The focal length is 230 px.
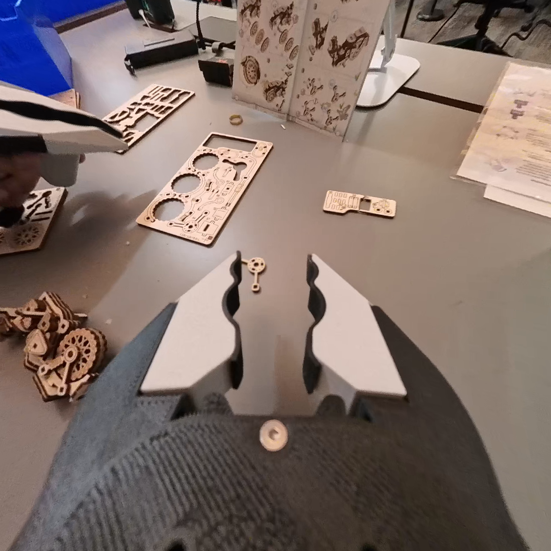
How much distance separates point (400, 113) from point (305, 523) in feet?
1.319

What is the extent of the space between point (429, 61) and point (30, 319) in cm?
59.4

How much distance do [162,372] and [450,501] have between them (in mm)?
70

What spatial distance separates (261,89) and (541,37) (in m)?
3.186

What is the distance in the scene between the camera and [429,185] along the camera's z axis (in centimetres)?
24.0

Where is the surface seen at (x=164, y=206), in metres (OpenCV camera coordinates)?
(-0.121, -0.075, 0.252)

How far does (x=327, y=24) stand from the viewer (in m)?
0.240

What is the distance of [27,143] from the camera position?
177mm

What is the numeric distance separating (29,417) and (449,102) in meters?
0.543

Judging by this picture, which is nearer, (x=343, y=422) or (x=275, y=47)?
(x=343, y=422)

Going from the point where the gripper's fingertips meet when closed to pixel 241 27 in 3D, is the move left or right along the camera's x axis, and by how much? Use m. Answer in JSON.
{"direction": "left", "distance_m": 0.040}

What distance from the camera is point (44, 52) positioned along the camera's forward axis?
13.72 inches

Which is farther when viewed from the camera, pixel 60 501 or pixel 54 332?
pixel 54 332

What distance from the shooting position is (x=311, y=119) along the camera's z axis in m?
0.296

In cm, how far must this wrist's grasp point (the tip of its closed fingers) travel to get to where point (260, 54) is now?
28.6

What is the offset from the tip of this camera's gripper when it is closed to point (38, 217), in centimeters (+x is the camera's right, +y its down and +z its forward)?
(-26.1, -5.0, 10.1)

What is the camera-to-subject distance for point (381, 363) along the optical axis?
0.069 meters

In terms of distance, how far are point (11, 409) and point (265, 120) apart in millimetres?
387

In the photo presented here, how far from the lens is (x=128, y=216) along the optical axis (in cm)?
24.9

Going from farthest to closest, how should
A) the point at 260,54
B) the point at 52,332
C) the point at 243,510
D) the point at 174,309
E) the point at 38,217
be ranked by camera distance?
the point at 260,54 → the point at 38,217 → the point at 52,332 → the point at 174,309 → the point at 243,510

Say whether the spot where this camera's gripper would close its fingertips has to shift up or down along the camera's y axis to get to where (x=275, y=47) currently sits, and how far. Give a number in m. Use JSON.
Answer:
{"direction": "up", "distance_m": 0.253}

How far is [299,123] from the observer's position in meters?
0.309

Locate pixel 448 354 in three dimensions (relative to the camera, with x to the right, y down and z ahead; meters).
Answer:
(0.120, 0.055, 0.161)

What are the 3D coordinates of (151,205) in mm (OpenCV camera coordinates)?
(-134, -76, 249)

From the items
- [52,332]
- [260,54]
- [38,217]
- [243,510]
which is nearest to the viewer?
[243,510]

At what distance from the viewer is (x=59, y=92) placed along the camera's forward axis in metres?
0.389

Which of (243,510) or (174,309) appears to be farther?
(174,309)
